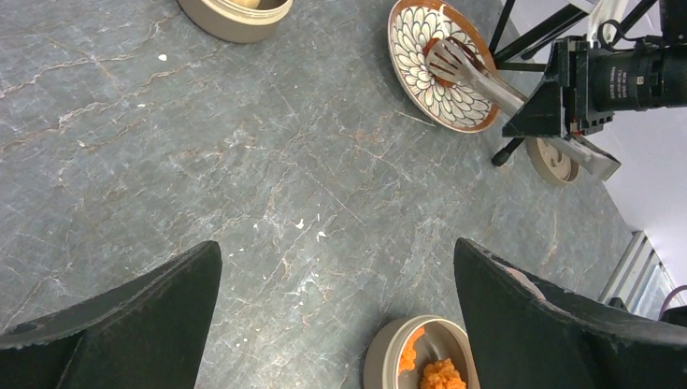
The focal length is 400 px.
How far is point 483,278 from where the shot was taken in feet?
0.384

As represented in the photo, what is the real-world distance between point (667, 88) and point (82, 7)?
1.702ft

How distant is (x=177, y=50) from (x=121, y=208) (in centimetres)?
16.4

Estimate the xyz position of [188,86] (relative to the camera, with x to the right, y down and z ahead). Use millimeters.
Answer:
(-146, -102, 380)

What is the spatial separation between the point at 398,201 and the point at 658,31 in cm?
53.5

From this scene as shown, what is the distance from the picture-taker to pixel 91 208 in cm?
31.0

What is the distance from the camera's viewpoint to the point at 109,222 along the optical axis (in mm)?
314

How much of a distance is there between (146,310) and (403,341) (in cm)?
30.7

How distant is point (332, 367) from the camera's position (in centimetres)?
37.6

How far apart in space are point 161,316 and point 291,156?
326 mm

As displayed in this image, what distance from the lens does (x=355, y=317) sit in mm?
404

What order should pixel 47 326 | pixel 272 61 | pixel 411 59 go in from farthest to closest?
pixel 411 59, pixel 272 61, pixel 47 326

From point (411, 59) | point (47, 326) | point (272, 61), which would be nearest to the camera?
point (47, 326)

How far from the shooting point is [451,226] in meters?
0.512

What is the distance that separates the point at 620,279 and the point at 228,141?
2.259ft

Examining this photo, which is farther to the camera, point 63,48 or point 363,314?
point 363,314

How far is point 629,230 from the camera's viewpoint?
76.2 cm

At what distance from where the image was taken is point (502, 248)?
55.1cm

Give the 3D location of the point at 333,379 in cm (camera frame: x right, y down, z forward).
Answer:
(-1.0, 17.2, 37.3)

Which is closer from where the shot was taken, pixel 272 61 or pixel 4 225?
pixel 4 225

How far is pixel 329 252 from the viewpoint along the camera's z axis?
16.13 inches

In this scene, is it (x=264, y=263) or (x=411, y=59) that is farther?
(x=411, y=59)

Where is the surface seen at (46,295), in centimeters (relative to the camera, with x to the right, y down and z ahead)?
(-21.0, 7.1, 28.0)
